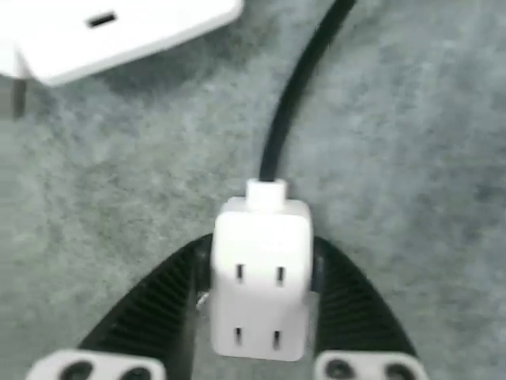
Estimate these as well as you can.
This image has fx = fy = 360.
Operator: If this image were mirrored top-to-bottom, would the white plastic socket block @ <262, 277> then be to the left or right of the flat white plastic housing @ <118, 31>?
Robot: right
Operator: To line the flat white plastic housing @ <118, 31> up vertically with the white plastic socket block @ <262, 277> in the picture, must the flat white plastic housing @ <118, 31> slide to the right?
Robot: yes
